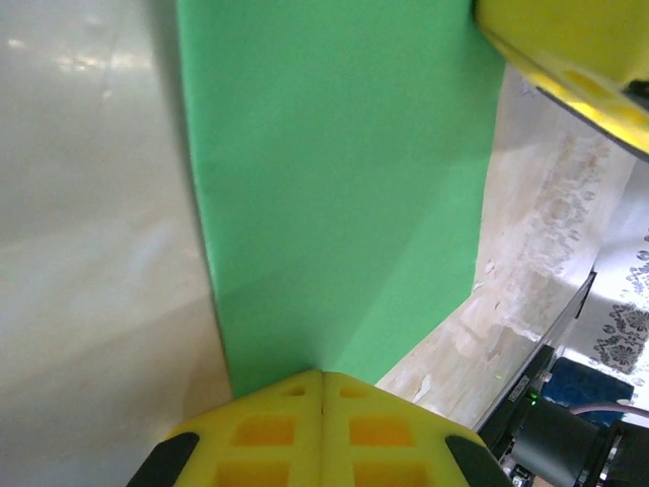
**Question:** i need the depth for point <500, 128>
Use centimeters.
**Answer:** approximately 12.3 cm

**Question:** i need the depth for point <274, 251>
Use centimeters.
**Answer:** approximately 7.0 cm

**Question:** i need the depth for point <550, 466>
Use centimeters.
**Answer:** approximately 32.0 cm

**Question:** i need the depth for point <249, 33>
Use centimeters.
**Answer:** approximately 5.1 cm

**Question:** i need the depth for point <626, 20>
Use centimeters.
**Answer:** approximately 6.4 cm

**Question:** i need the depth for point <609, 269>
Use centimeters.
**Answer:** approximately 55.3 cm

